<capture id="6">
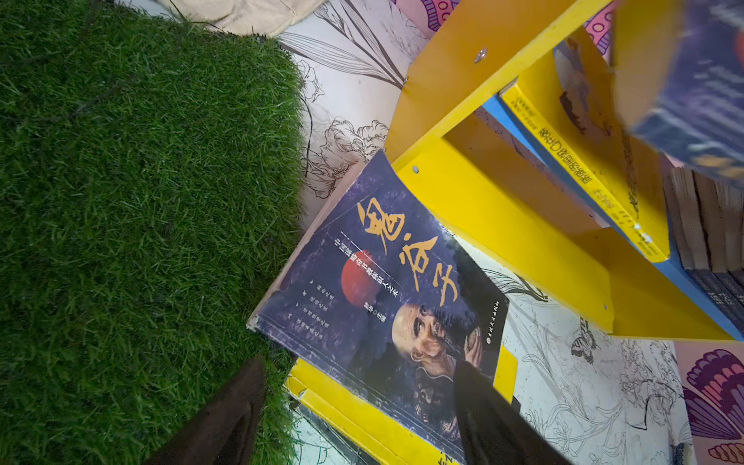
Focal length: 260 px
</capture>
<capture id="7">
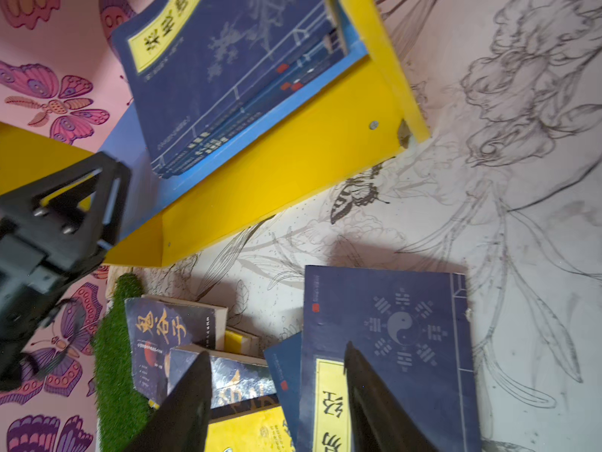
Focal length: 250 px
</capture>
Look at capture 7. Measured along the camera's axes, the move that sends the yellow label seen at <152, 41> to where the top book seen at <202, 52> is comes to 5.6 centimetres to the right, 3.3 centimetres down and 3.8 centimetres back.
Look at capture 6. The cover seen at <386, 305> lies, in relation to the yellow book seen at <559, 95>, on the left side of it in the image.
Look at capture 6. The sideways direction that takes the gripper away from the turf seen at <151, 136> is right.
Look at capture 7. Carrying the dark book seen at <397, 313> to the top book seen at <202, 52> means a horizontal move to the left in the frame.
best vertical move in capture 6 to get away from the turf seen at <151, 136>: down
